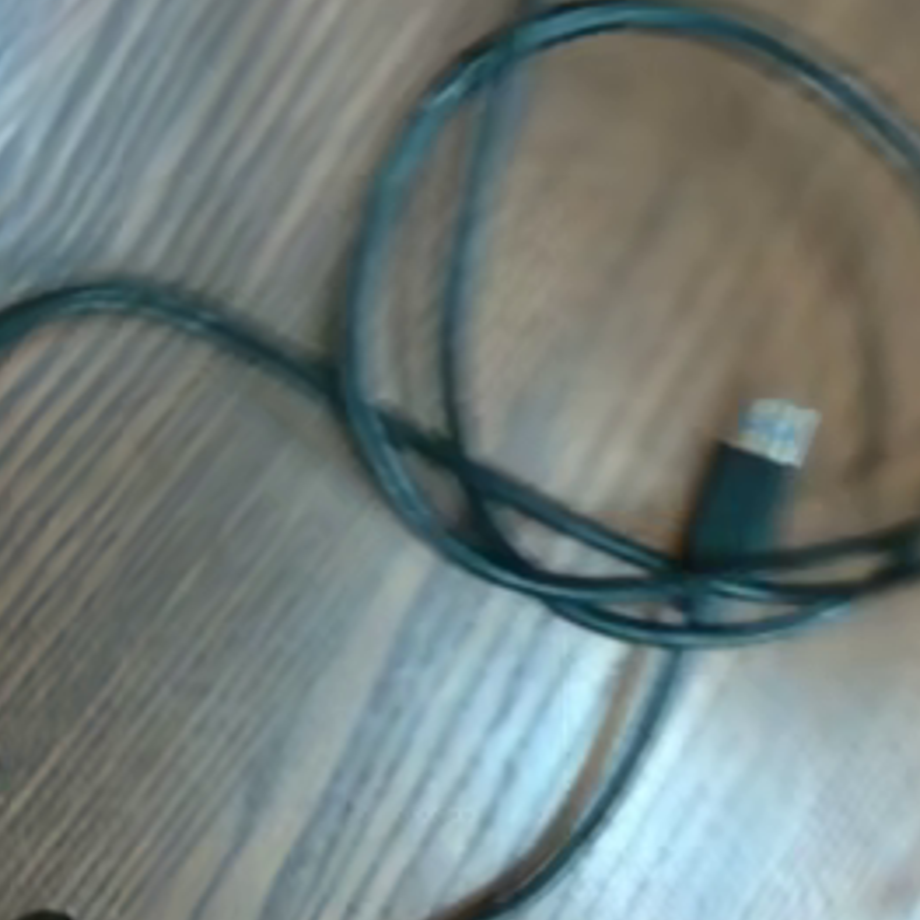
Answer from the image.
Question: Length of the USB plug @ (753, 480)? Measure in cm. Number only.
Answer: 3.6

Question: If I'm looking through this camera, how far away is the USB plug @ (753, 480)? Measure in cm. Number only.
Answer: 24.0

